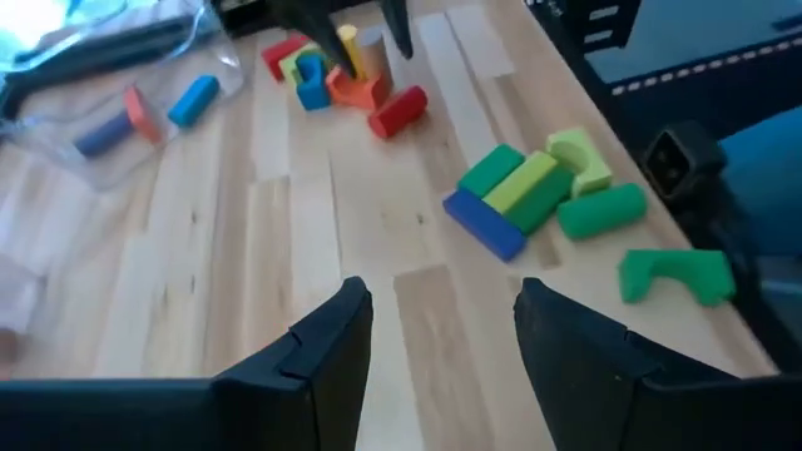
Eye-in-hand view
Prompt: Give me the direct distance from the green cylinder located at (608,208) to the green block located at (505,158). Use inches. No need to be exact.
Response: As the crow flies, the green cylinder located at (608,208) to the green block located at (505,158) is 4 in.

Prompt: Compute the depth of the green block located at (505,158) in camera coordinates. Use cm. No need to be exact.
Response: From the viewpoint of this photo, the green block located at (505,158) is 37 cm away.

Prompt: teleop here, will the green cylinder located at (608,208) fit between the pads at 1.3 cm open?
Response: no

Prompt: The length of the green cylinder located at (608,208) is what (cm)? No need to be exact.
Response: Taking its longest dimension, the green cylinder located at (608,208) measures about 7 cm.

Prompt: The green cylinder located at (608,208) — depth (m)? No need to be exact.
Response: The green cylinder located at (608,208) lies at roughly 0.31 m from the camera.

